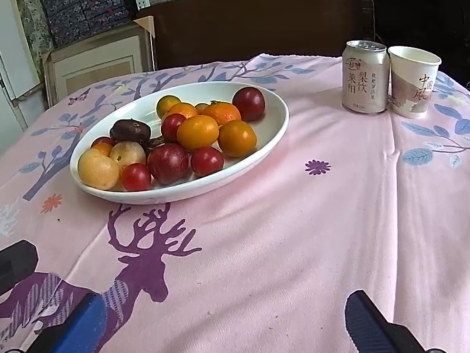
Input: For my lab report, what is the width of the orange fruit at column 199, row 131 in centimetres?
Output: 4.1
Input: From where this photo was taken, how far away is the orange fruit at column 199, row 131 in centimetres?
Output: 27.4
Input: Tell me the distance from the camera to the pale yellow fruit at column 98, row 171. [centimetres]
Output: 25.4
